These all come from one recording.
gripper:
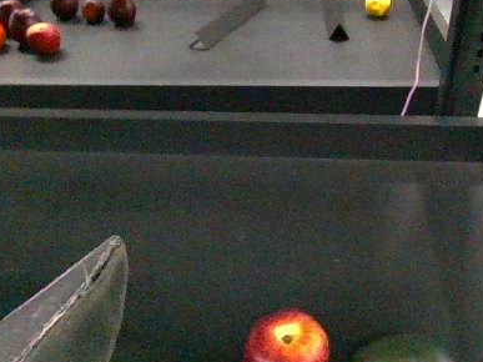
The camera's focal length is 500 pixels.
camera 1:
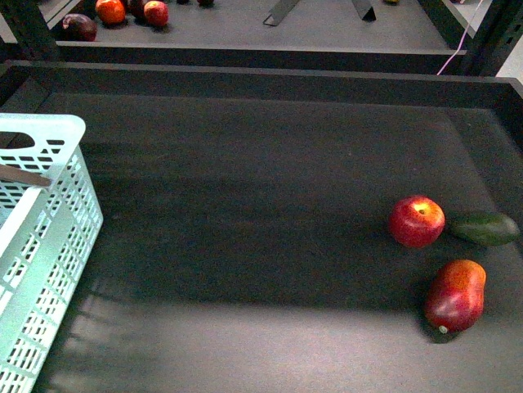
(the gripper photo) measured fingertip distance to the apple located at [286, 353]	385 mm
